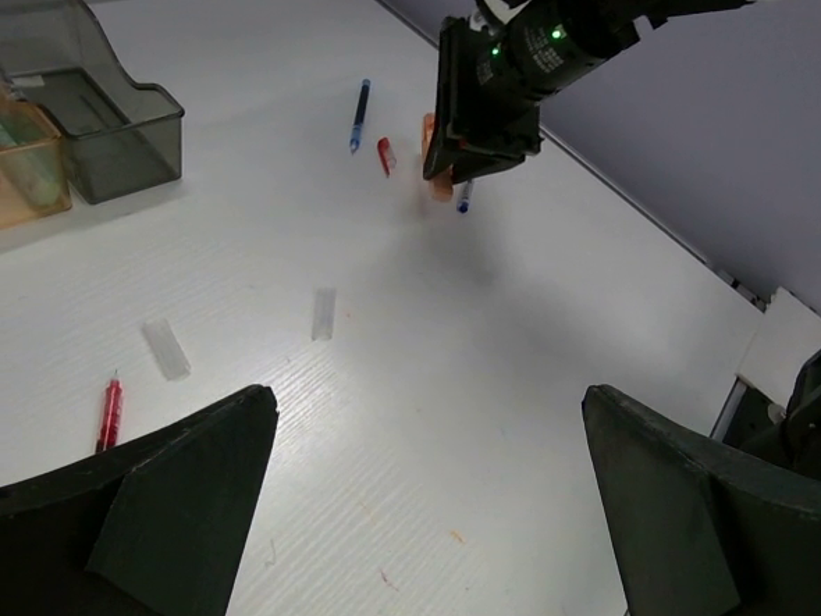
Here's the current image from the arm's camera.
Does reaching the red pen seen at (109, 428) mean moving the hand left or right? left
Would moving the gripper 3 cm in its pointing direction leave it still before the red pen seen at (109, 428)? yes
